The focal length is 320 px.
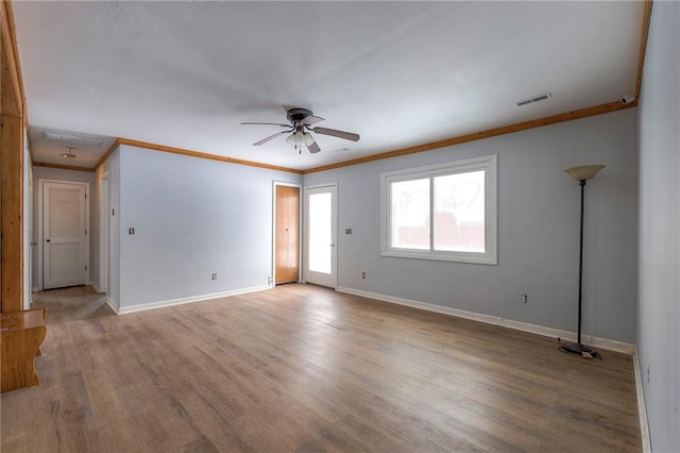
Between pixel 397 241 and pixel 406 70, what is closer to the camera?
pixel 406 70

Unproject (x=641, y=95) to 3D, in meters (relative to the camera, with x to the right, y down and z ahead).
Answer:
(2.63, -1.15, 2.77)

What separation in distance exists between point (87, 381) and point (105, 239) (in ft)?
12.7

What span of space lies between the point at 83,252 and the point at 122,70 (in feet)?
19.3

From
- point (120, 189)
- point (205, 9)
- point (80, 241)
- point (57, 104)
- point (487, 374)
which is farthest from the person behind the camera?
point (80, 241)

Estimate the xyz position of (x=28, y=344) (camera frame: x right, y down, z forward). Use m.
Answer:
(-2.49, 0.94, 2.54)

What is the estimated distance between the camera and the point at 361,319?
14.3 feet

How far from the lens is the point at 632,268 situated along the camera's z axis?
3174 millimetres

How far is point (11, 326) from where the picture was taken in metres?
2.56

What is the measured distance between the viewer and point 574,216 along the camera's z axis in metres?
3.55

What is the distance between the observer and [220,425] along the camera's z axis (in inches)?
81.7

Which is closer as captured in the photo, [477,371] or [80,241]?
[477,371]

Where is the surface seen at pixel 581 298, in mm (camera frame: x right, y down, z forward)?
(2631, 781, 3459)

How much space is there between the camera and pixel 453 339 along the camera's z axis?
3598 mm

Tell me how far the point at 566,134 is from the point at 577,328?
2155 mm

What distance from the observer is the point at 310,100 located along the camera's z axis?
10.4ft

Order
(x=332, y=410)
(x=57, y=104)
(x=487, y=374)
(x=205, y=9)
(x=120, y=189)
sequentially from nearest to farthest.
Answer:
(x=205, y=9)
(x=332, y=410)
(x=487, y=374)
(x=57, y=104)
(x=120, y=189)

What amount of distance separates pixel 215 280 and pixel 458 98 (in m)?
4.74

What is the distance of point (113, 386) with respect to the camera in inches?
101

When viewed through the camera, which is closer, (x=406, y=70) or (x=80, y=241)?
(x=406, y=70)

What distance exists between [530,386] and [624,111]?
2.90 meters

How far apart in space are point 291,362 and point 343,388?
691 millimetres

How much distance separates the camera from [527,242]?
3.88 m
